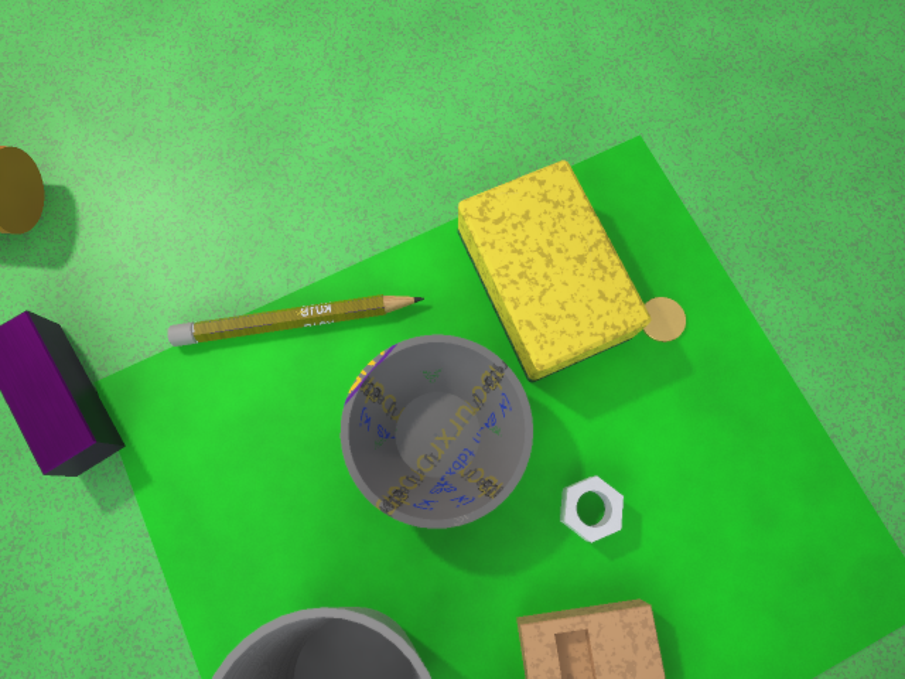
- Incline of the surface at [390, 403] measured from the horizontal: 56 degrees
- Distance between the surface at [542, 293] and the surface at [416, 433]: 9.0 cm
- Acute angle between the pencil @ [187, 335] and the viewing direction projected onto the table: 80 degrees
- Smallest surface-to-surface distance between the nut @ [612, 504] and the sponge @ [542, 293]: 5.2 cm
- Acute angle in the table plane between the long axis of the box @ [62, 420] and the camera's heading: 35 degrees
